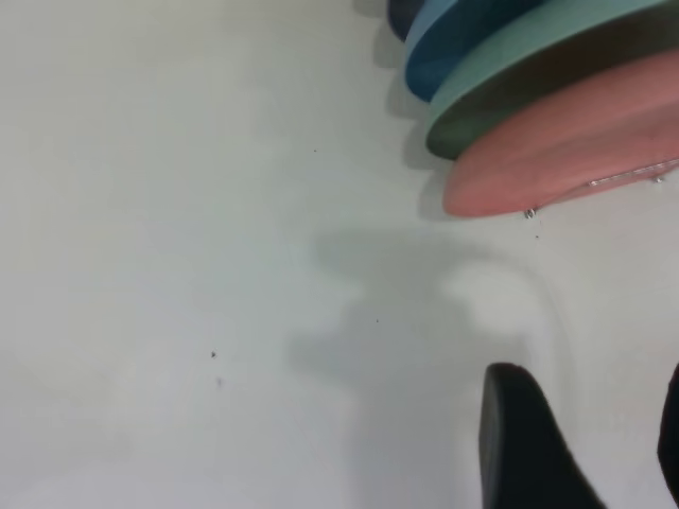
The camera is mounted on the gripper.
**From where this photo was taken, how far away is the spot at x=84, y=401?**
Its depth is about 0.494 metres.

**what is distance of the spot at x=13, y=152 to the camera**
About 0.505 metres from the camera.

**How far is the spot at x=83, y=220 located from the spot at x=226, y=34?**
roughly 0.177 metres

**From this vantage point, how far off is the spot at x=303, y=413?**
Around 0.471 metres.

